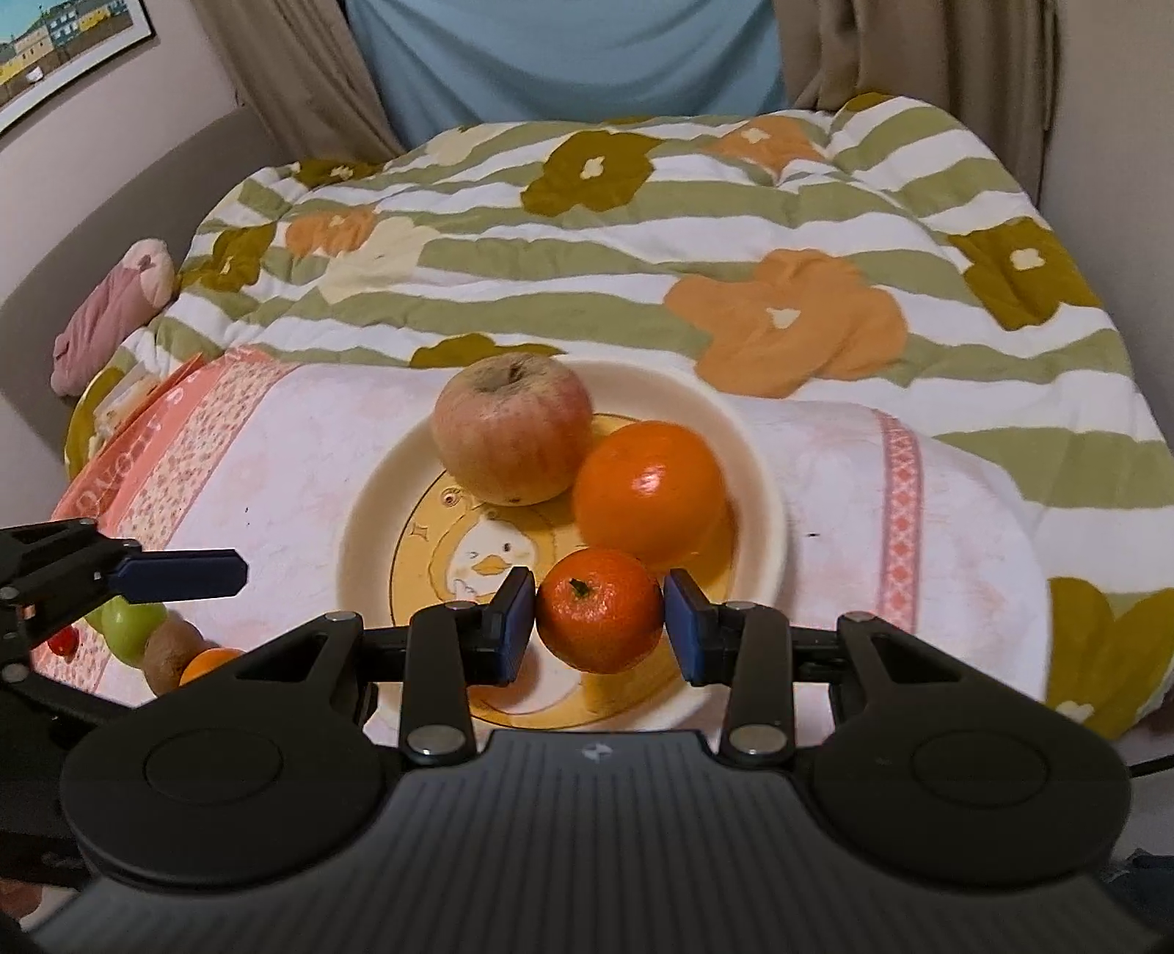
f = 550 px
[request] If a reach ended at the kiwi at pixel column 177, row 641 instead of the big orange at pixel column 650, row 488, which way must the arm go to fix it, right or left?
[reply] right
[request] An arm moving in from the image's left side grabs the first object it reaches horizontally. Which is it, the kiwi or the apple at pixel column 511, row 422?
[reply] the kiwi
[request] Which of the kiwi or the apple leaves more empty space between itself and the top of the image?
[reply] the kiwi
